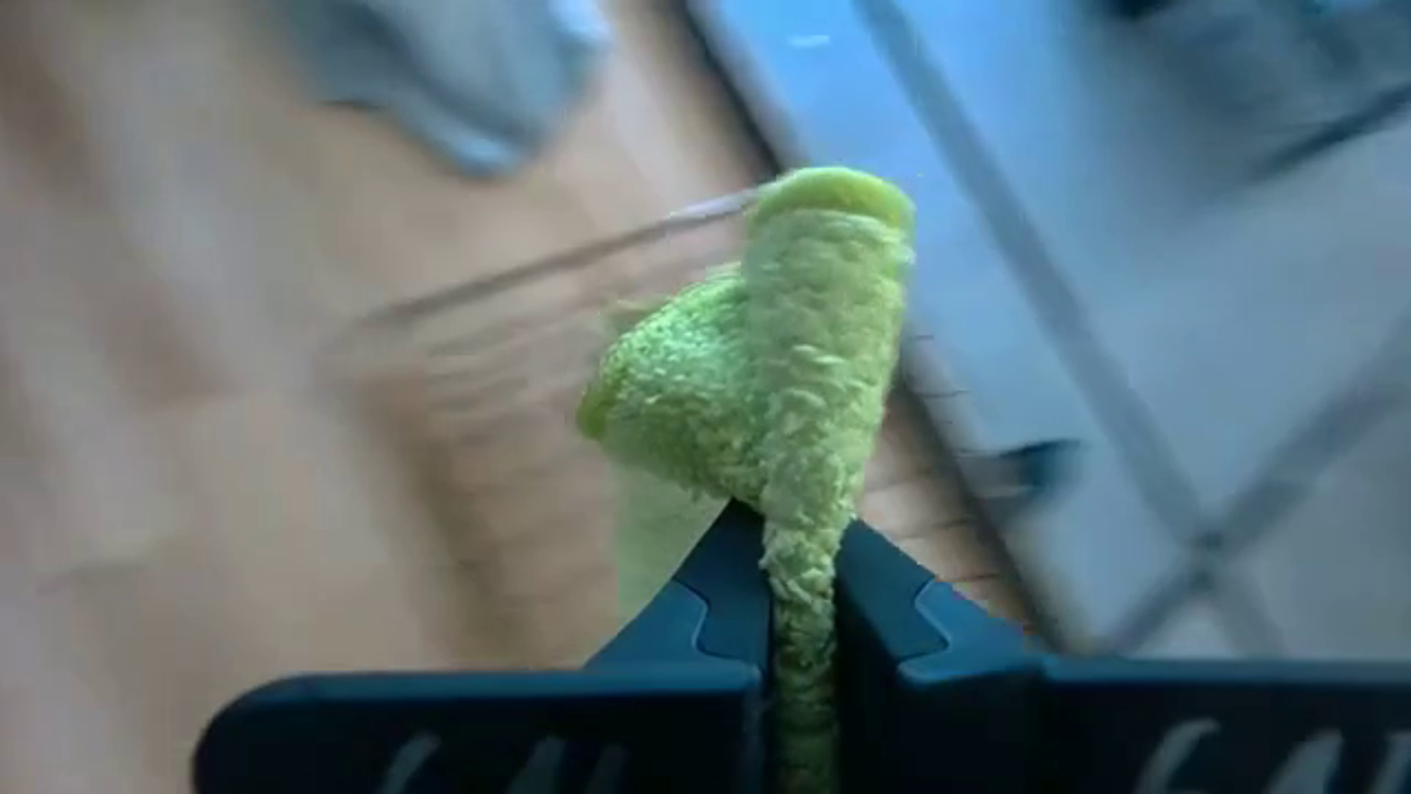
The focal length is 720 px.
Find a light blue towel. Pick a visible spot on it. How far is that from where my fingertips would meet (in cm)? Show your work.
Where the fingertips would meet: pixel (784, 521), depth ≈ 10.9 cm
Light blue towel: pixel (472, 67), depth ≈ 39.3 cm
Ahead = object depth - fingertip depth = 39.3 - 10.9 = 28.4 cm
Right of the fingertips ≈ -14.5 cm
Down from the fingertips ≈ -20.2 cm
Distance = sqrt(ahead^2 + right^2 + down^2) = sqrt(28.4^2 + (-14.5)^2 + (-20.2)^2) = 37.7 cm
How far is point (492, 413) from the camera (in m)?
0.36
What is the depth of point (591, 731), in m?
0.04
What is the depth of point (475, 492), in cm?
34.9
